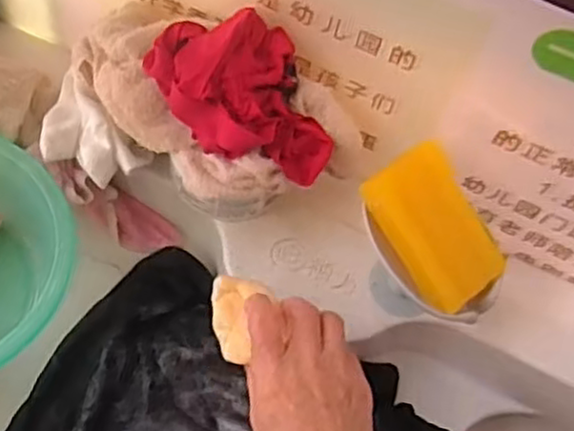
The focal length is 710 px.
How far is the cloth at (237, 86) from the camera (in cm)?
47.5
